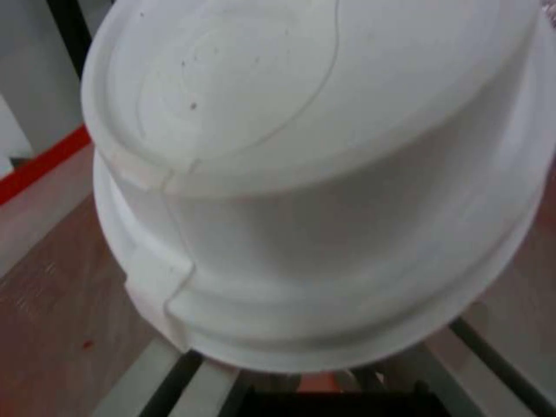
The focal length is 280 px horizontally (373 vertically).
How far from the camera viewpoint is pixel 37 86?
61.8 cm

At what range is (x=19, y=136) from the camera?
23.39 inches

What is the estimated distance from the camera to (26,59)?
1.949ft

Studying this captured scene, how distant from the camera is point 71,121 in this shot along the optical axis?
0.700 m

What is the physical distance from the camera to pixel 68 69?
2.247ft

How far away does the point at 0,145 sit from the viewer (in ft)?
1.984

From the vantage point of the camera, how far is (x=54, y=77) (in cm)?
65.2

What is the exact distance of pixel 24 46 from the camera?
589mm

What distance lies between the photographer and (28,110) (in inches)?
23.61

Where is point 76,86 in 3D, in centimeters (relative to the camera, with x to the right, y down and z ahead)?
(-51.6, -23.8, 71.0)
